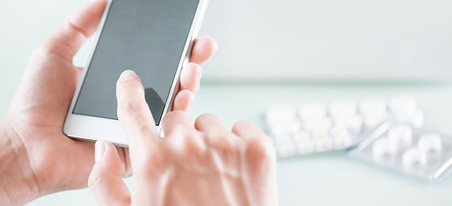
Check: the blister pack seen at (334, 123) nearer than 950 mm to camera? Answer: Yes.
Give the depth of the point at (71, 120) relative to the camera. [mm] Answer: 410
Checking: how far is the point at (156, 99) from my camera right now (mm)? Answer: 391
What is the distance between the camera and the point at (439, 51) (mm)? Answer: 554
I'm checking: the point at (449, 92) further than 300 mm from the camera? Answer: Yes.
